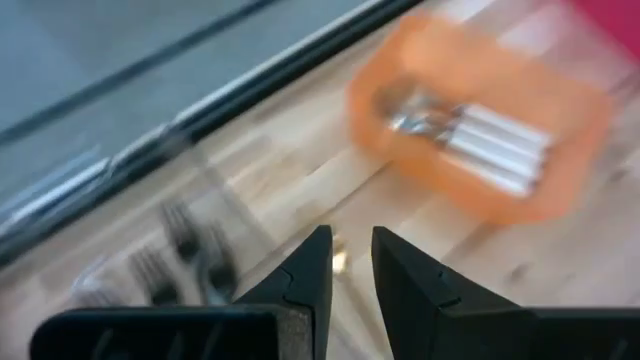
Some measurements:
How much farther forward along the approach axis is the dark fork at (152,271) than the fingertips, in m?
0.132 m
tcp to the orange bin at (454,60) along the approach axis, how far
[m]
0.240 m
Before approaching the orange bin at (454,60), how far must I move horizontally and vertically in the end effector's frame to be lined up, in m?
0.117 m right; 0.060 m up
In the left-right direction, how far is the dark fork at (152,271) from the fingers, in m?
0.154 m left
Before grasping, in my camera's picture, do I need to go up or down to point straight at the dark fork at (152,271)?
Down
